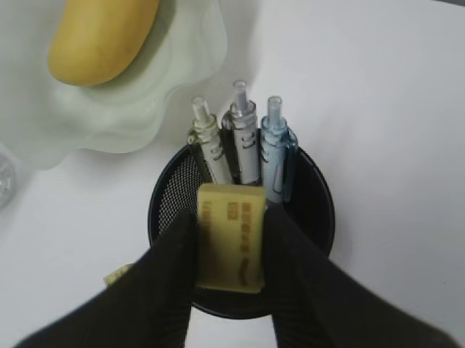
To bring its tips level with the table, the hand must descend 12 cm.
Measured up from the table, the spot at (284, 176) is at 9 cm.
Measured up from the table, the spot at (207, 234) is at 14 cm.
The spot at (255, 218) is 14 cm above the table.
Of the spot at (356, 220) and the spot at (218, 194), the spot at (218, 194) is higher.
